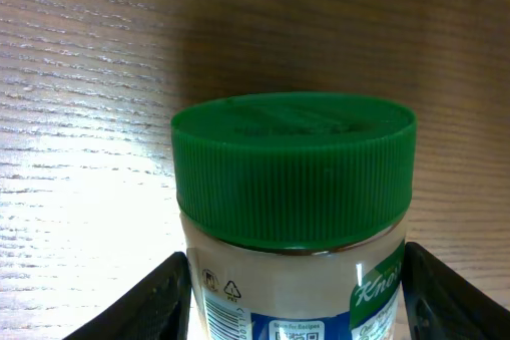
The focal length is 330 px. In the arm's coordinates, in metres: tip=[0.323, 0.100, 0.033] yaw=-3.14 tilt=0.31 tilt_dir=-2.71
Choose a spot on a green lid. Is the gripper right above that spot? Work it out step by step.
Green lid: at (295, 159)
Going straight down, the gripper lands at: (287, 277)
Gap right in the image: about -0.004 m
Gap up in the image: about 0.042 m
Image right, in the arm's axes = (cos(yaw), sin(yaw)) = (cos(-3.14), sin(-3.14)) = (-1.000, -0.002)
Image up, in the arm's axes = (-sin(yaw), cos(yaw)) = (0.002, -1.000)
Move = gap right * image right + gap up * image up = -0.004 * (-1.000, -0.002) + 0.042 * (0.002, -1.000) = (0.004, -0.042) m
Goal = tip + move = (0.323, 0.100) + (0.004, -0.042) = (0.327, 0.058) m
Distance to move = sqrt(0.004^2 + (-0.042)^2) = 0.042 m
Lined up (within 0.02 m)? 0.042 >= 0.02, so no
